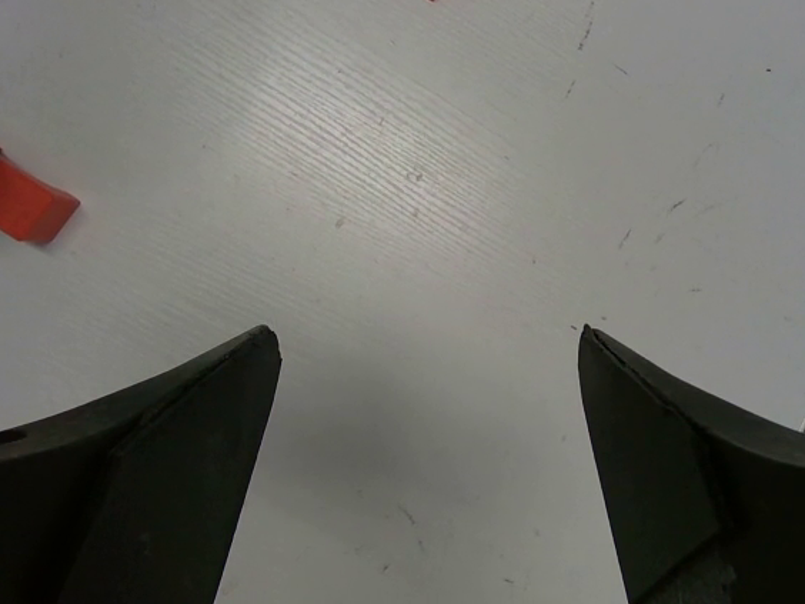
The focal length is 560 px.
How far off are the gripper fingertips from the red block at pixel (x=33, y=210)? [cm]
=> The fingertips are 25.8 cm from the red block at pixel (x=33, y=210).
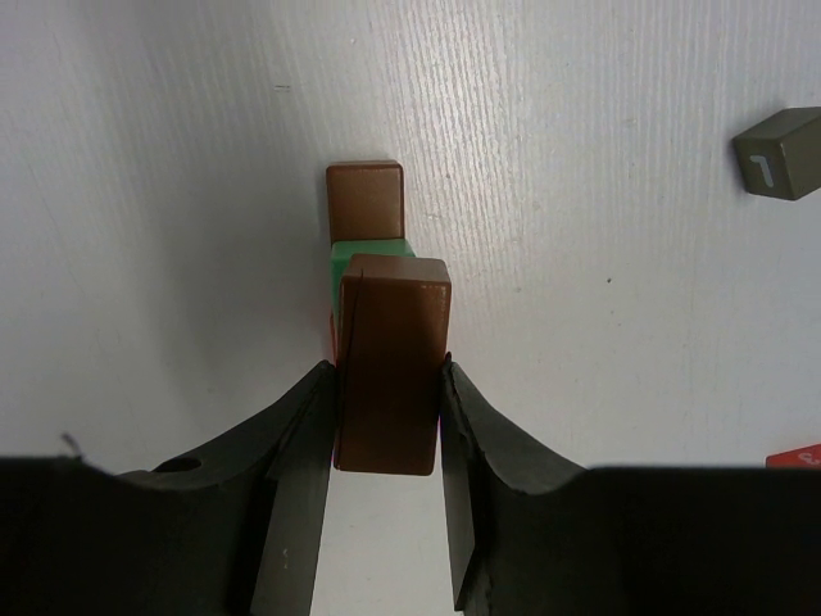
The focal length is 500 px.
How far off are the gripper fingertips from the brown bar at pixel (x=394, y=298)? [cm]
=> The fingertips are 2.9 cm from the brown bar at pixel (x=394, y=298).
